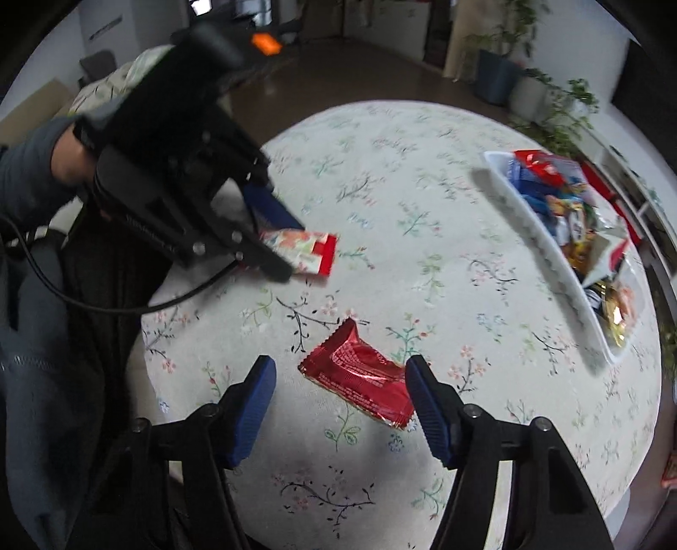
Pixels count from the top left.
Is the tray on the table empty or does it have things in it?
It has things in it

Is pixel (283, 166) nearer to the camera than the red foil packet at (360, 377), or the other way round?
The red foil packet at (360, 377)

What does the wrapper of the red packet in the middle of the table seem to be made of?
It seems to be made of shiny foil or plastic film.

Estimate how far from the lens pixel (390, 506) is.
About 11.5 cm

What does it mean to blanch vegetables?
Boil briefly, then cool in ice water

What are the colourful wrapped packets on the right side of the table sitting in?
A white tray

Measure how far the red foil packet at (360, 377) and pixel (312, 330) are from each other.
About 4.6 cm

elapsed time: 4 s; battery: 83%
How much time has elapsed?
4 seconds

